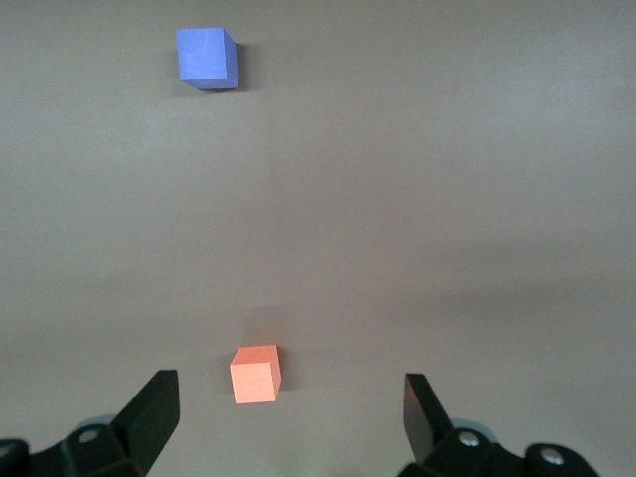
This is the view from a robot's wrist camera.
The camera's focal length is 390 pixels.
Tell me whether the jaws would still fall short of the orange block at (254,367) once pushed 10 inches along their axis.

Yes

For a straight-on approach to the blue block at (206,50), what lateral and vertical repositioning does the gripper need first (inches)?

left: 5.0 and up: 10.2

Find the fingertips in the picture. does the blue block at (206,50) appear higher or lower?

Higher

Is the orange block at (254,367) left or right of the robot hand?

left

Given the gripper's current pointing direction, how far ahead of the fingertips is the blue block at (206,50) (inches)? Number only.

13.5

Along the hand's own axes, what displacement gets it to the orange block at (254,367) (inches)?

left: 3.2, down: 6.6 and forward: 14.7

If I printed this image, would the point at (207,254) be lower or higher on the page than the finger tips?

Higher

